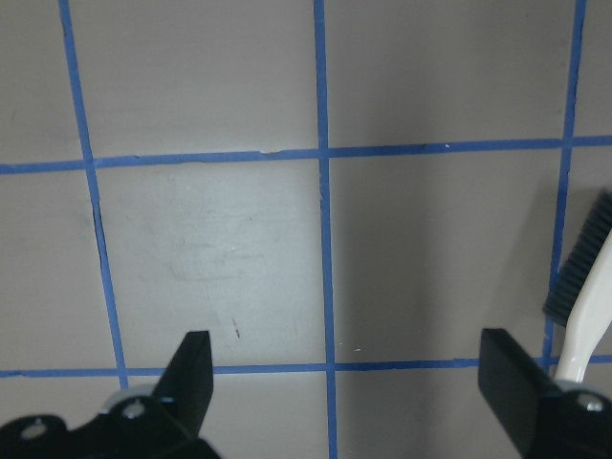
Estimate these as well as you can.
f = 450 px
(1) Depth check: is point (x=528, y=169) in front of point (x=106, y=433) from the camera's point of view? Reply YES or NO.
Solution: NO
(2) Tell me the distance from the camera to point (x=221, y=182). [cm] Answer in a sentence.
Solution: From where the picture was taken, point (x=221, y=182) is about 45 centimetres away.
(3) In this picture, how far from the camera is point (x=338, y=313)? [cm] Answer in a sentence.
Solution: The photo places point (x=338, y=313) at a depth of 49 centimetres.
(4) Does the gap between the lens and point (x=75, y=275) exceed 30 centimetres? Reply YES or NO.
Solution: YES
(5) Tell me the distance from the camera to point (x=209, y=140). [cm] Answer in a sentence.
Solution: The depth at point (x=209, y=140) is 44 centimetres.
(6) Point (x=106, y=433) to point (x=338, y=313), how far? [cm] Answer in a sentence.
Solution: Point (x=106, y=433) and point (x=338, y=313) sit about 40 centimetres from each other.
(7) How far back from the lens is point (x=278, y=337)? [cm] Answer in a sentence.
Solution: From the lens, point (x=278, y=337) is about 49 centimetres away.
